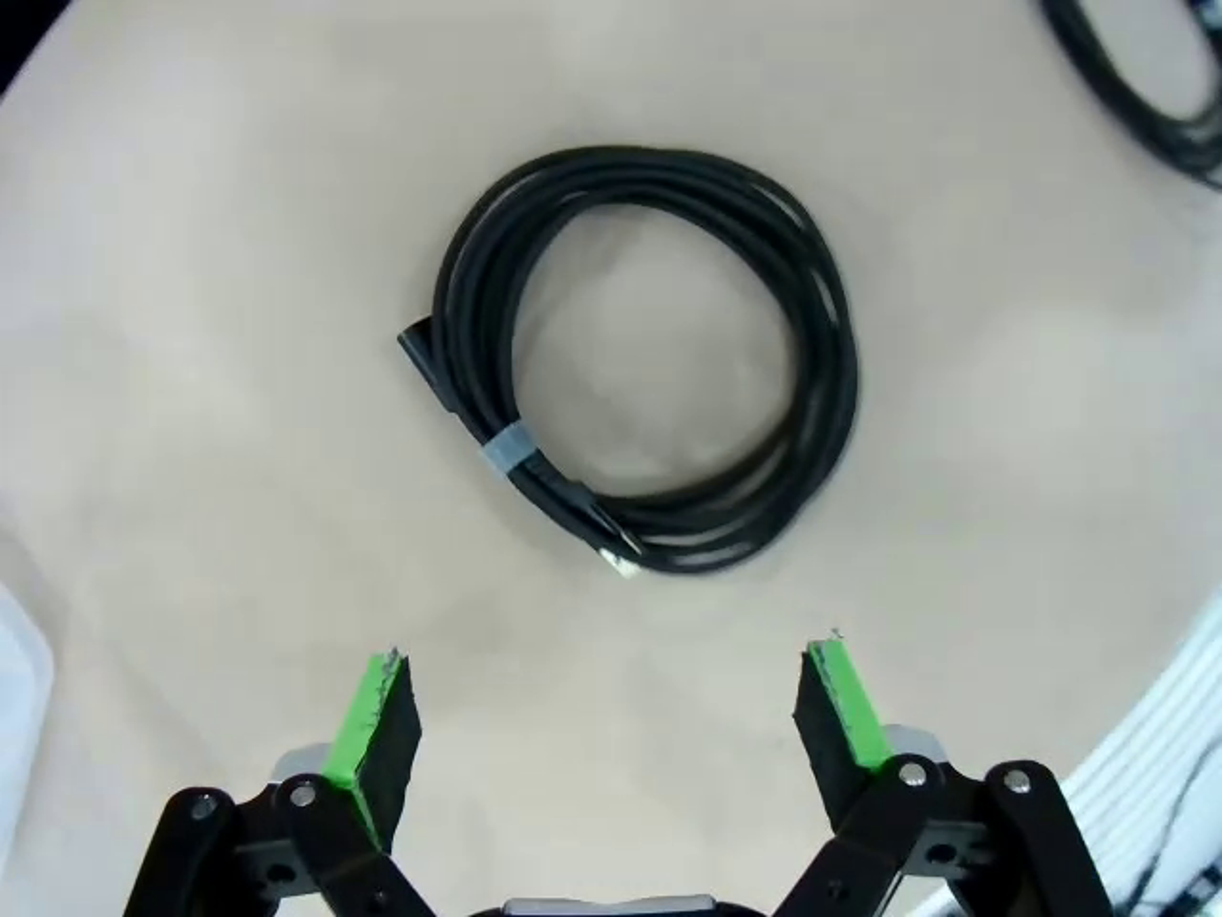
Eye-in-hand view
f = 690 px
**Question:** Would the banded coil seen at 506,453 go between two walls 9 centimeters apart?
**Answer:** No.

